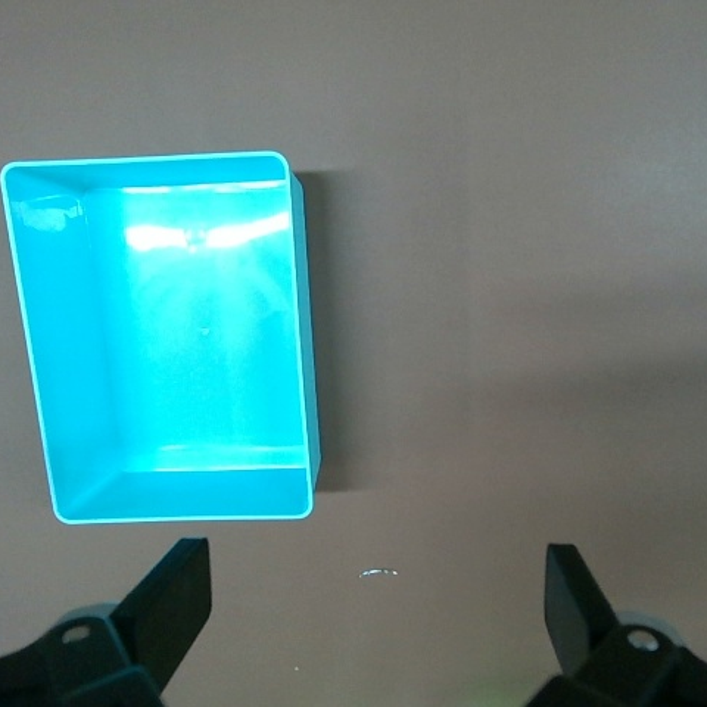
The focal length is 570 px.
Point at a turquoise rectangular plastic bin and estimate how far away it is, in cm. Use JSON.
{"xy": [162, 265], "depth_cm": 58.0}
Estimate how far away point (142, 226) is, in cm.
57.3
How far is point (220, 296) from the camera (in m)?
0.586
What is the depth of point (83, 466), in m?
0.562
